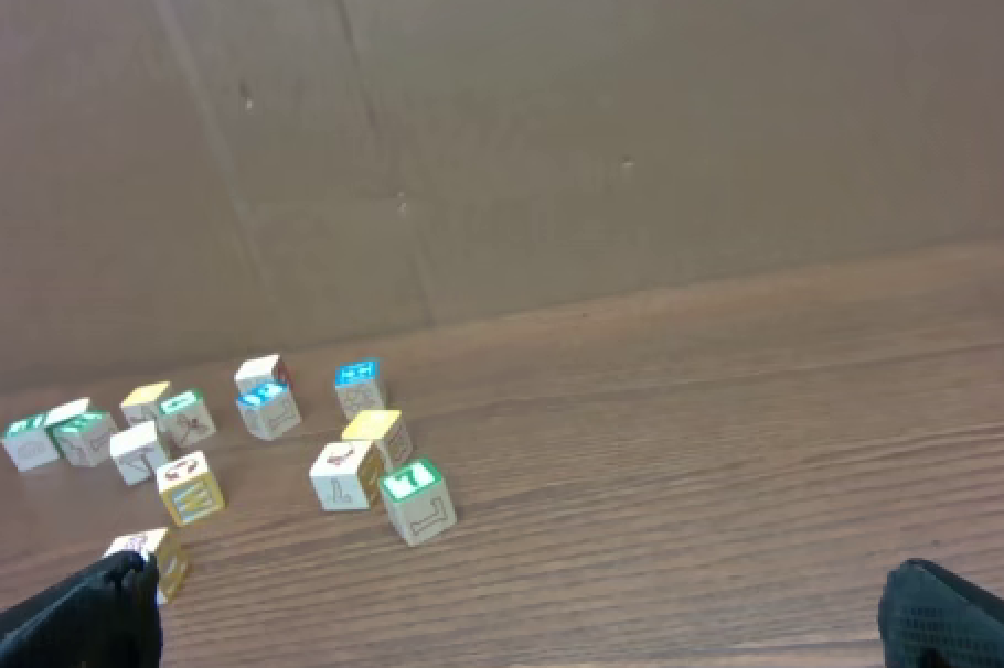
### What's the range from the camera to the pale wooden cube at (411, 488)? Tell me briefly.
Around 38.3 centimetres.

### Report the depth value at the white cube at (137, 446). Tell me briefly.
49.7 centimetres from the camera.

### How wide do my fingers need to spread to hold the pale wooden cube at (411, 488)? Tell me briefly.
Probably around 3.3 centimetres.

